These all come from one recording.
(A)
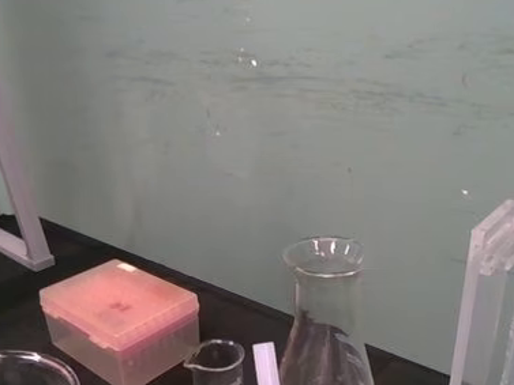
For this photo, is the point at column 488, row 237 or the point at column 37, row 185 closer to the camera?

The point at column 488, row 237.

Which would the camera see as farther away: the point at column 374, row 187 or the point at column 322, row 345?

The point at column 374, row 187.

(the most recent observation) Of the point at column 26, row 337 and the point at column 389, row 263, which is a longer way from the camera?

The point at column 389, row 263.

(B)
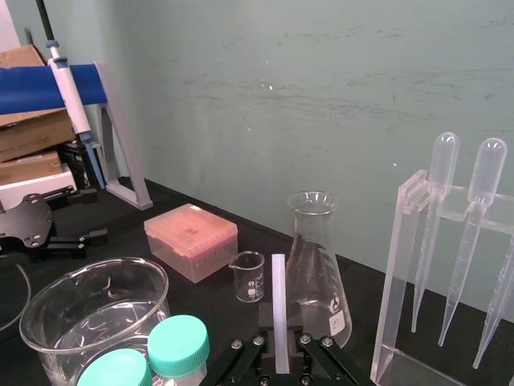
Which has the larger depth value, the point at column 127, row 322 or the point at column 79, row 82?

The point at column 79, row 82.

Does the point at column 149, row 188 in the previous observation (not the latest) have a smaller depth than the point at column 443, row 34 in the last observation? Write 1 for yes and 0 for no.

0

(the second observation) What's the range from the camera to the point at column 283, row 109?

77.2 centimetres.

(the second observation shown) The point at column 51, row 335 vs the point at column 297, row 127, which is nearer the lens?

The point at column 51, row 335.

